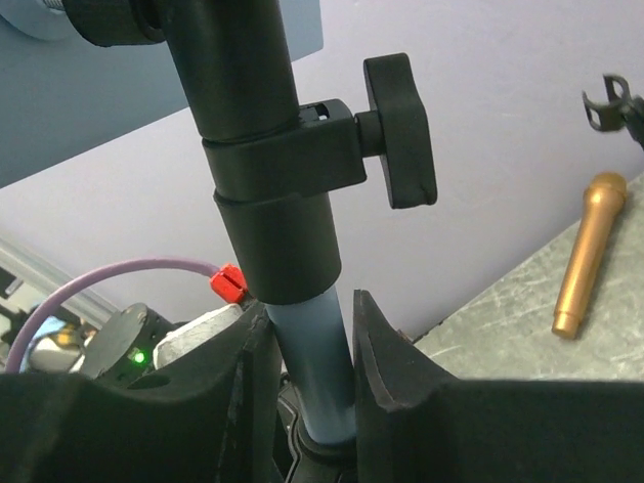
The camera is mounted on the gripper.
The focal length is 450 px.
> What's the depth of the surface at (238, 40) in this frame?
3.0 inches
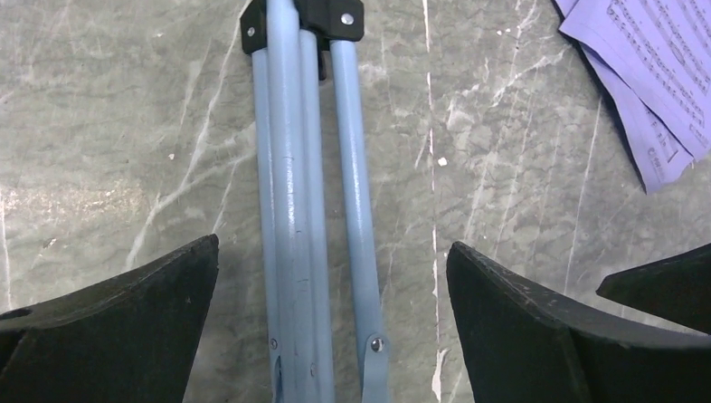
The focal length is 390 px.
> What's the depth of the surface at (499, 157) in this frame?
11.2 inches
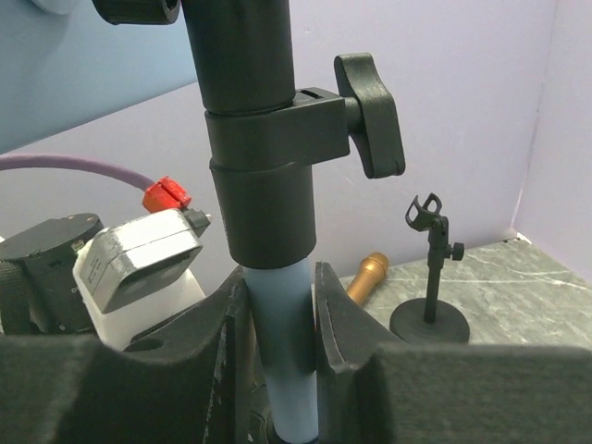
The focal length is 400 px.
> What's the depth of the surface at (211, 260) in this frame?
27.5 inches
